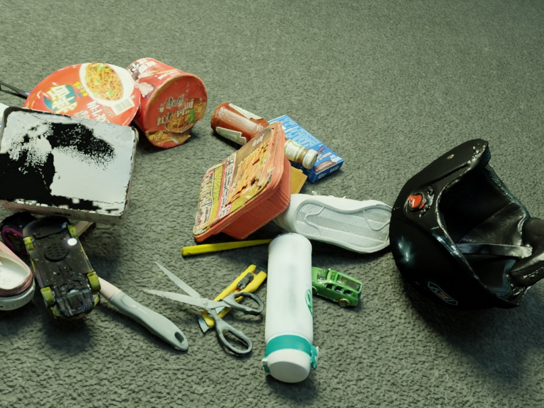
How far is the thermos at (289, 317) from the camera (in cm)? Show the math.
Opposite edges: (296, 233), (288, 383)
True size across the line of sight ≈ 20.9 cm
Size in pixels = √((296 - 288)² + (383 - 233)²) = 150 px
Focal length ≈ 620 px
Depth = focal length · true size / size in pixels = 620 · 20.9 / 150 = 86.4 cm
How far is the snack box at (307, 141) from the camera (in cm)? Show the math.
Opposite edges: (285, 115), (326, 176)
True size across the line of sight ≈ 14.0 cm
Size in pixels = √((326 - 285)² + (176 - 115)²) = 73 px
Depth = focal length · true size / size in pixels = 620 · 14.0 / 73 = 118.9 cm
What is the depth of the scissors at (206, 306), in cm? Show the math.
Opposite edges: (160, 269), (262, 303)
True size across the line of sight ≈ 14.6 cm
Size in pixels = √((262 - 160)² + (303 - 269)²) = 108 px
Depth = focal length · true size / size in pixels = 620 · 14.6 / 108 = 83.8 cm
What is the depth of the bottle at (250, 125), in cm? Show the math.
Opposite edges: (213, 113), (315, 162)
True size across the line of sight ≈ 20.5 cm
Size in pixels = √((315 - 213)² + (162 - 113)²) = 113 px
Depth = focal length · true size / size in pixels = 620 · 20.5 / 113 = 112.5 cm
